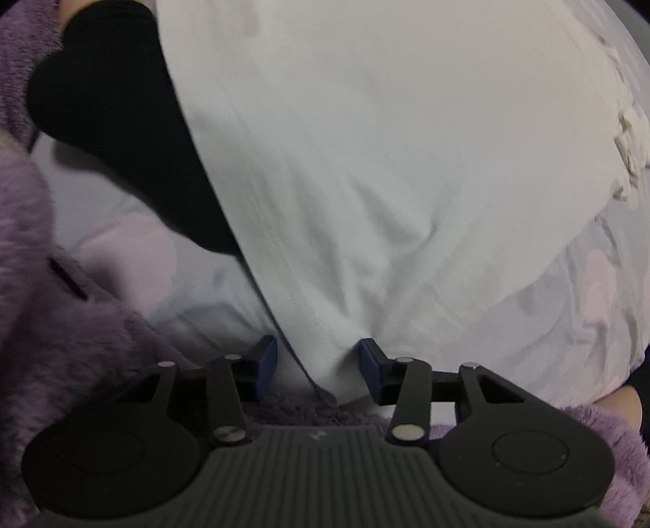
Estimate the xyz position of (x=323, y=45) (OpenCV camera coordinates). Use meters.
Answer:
(0.003, -0.140, 0.150)

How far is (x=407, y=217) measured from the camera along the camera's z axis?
0.494ft

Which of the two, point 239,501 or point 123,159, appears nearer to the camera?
point 239,501

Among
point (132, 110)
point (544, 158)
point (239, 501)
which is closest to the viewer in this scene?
point (239, 501)

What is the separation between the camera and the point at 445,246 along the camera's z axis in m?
0.15

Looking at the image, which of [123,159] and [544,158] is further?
[544,158]

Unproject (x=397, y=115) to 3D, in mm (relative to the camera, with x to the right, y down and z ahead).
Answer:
(45, -89, 153)

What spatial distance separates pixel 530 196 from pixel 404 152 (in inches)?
3.84

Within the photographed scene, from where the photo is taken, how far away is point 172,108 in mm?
134

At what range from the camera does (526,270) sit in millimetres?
160

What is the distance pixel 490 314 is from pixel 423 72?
0.16 meters

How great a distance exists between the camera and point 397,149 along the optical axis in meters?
0.15

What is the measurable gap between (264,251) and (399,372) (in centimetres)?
8.7

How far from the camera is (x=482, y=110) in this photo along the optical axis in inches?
6.39

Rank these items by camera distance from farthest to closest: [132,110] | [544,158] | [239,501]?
[544,158]
[132,110]
[239,501]

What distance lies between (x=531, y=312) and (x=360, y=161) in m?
0.14

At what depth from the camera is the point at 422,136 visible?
0.15 metres

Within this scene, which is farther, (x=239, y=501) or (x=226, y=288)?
(x=226, y=288)

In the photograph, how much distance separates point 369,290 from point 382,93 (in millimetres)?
114

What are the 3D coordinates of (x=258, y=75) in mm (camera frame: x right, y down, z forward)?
(-34, -109, 142)

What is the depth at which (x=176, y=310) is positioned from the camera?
0.15 m

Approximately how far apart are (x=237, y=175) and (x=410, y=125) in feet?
0.33

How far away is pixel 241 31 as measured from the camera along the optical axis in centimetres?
14.1
